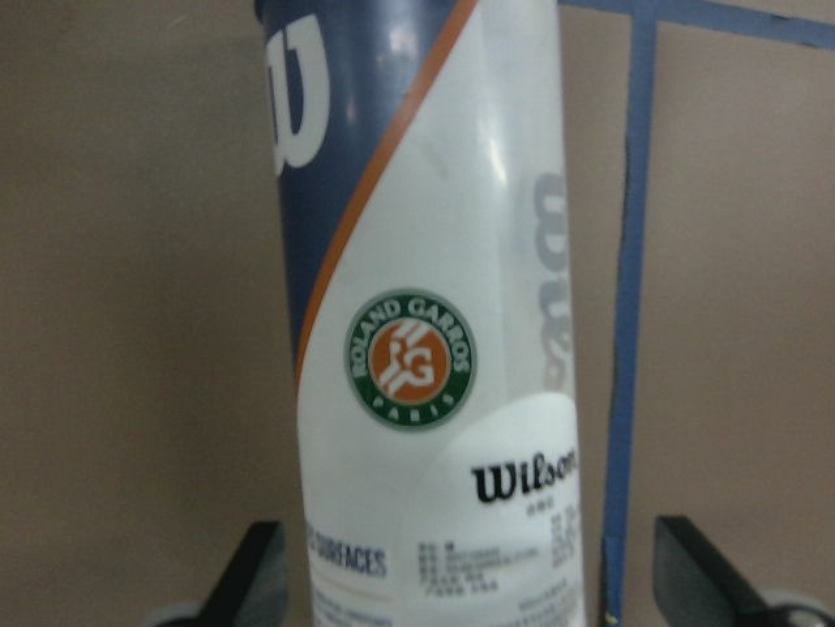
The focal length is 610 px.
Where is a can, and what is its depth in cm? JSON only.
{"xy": [419, 107], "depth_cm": 11.4}
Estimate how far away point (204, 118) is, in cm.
18.2
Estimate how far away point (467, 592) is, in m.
0.125
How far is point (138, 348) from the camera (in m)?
0.181
